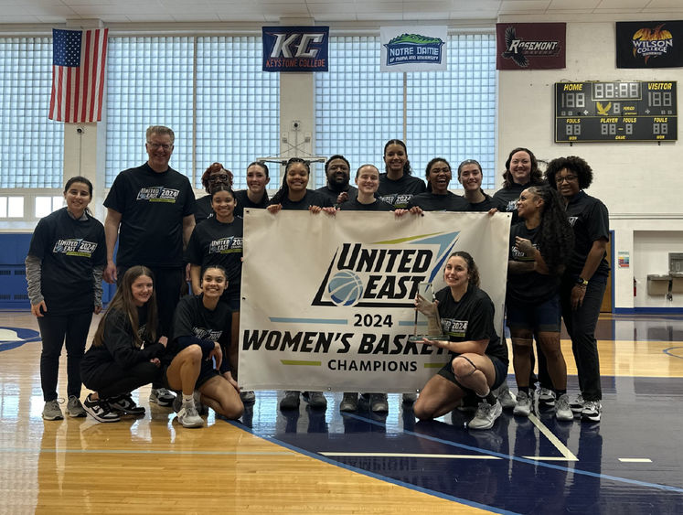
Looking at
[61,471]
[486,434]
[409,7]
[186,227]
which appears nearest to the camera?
[61,471]

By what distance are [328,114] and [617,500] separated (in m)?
13.6

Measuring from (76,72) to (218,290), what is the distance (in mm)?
13160

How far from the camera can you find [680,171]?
14.4 meters

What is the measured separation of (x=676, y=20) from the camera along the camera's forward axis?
14.1 m

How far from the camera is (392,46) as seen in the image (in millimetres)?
14352

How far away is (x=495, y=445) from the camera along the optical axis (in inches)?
154

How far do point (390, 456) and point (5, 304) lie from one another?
14.4 meters

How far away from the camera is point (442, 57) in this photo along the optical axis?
14.2m

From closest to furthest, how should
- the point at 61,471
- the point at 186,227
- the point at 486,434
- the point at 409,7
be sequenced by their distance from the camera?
the point at 61,471
the point at 486,434
the point at 186,227
the point at 409,7

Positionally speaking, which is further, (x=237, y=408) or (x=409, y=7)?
(x=409, y=7)

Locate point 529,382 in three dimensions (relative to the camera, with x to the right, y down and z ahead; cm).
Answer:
(153, 102, 486)

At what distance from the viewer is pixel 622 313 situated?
48.1ft

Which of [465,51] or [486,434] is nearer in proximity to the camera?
[486,434]

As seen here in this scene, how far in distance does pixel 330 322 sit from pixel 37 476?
2205 millimetres

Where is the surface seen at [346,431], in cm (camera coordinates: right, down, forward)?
(4, 123, 424)

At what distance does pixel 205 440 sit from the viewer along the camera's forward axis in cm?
399

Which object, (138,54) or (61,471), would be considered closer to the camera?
(61,471)

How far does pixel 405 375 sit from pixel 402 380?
0.14 ft

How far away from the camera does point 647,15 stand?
14.4 metres

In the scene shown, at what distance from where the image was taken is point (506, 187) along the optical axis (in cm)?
511

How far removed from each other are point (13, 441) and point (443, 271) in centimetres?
326

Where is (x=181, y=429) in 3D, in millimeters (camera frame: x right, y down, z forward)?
(-1143, 1227, 4266)
